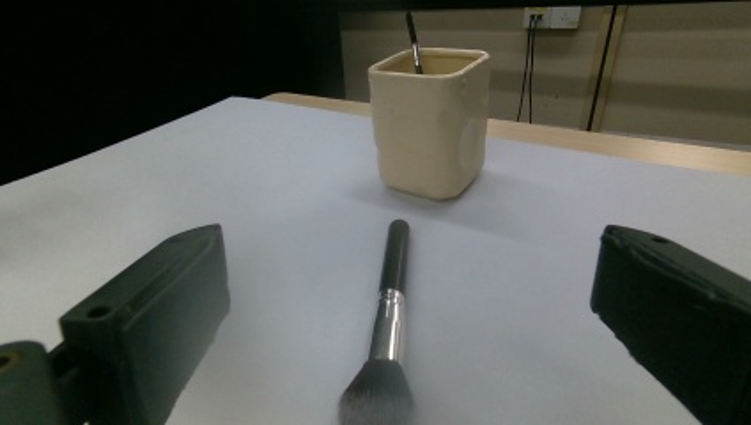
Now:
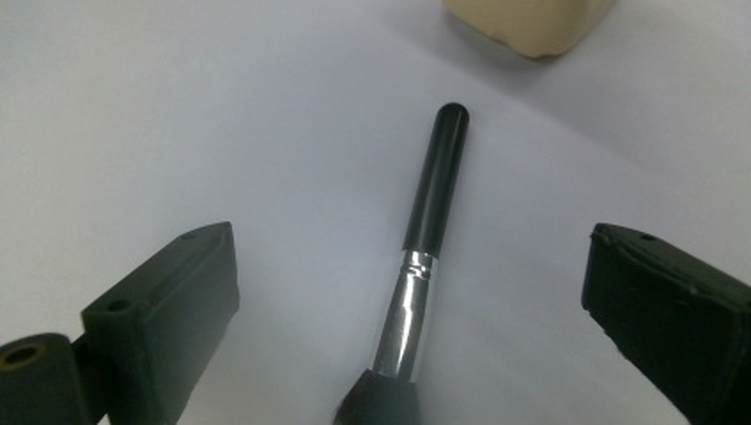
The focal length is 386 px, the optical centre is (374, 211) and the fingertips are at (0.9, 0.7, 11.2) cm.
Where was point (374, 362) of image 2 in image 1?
[371, 356]
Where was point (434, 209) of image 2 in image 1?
[397, 266]
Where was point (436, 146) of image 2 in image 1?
[392, 238]
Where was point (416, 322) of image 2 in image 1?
[398, 326]
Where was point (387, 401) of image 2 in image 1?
[386, 376]
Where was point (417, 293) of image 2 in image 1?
[396, 310]
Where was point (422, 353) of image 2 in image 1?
[404, 356]
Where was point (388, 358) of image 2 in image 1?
[381, 349]
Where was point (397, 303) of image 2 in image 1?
[382, 318]
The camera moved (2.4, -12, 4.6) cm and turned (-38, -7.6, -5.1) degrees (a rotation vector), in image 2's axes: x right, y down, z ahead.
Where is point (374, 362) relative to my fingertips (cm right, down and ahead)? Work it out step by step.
Match in image 1: (371, 356)
Lens distortion: small
With the camera's turn undone = (371, 356) rotated by (38, 7.6, 5.1) degrees = (423, 92)
Disparity in y = 92 - 362 = -270 px
Pixels from centre = 92 - 211 = -119 px
Depth = (focal length * move down - pixels from centre * move ahead) / disparity = (386 * (-12) - (-119) * 4.6) / (-270) = (-4632 - (-547.4)) / (-270) = -4084.6 / (-270) = 15.1 cm
Right of the camera = (x - centre x) * depth / focal length = (374 - 374) * 15.1 / 386 = 0.0 cm
Down from the camera = (y - centre y) * depth / focal length = (362 - 211) * 15.1 / 386 = 5.9 cm
Offset = (right, down, depth) - fingertips = (0.0, 5.9, 15.1) - (0.9, 0.7, 11.2) = (-0.9, 5.2, 3.9) cm
Between the fingers? no
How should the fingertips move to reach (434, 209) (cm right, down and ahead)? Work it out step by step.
Match in image 1: (397, 266)
Lens distortion: small
With the camera's turn undone = (397, 266) rotated by (38, 7.6, 5.1) degrees = (465, -7)
Disparity in y = -7 - 209 = -216 px
Pixels from centre = -7 - 211 = -218 px
Depth = (focal length * move down - pixels from centre * move ahead) / disparity = (386 * (-12) - (-218) * 4.6) / (-216) = (-4632 - (-1002.8)) / (-216) = -3629.2 / (-216) = 16.8 cm
Right of the camera = (x - centre x) * depth / focal length = (434 - 374) * 16.8 / 386 = 2.6 cm
Down from the camera = (y - centre y) * depth / focal length = (209 - 211) * 16.8 / 386 = -0.1 cm
Offset = (right, down, depth) - fingertips = (2.6, -0.1, 16.8) - (0.9, 0.7, 11.2) = (1.7, -0.8, 5.6) cm
Between the fingers? no
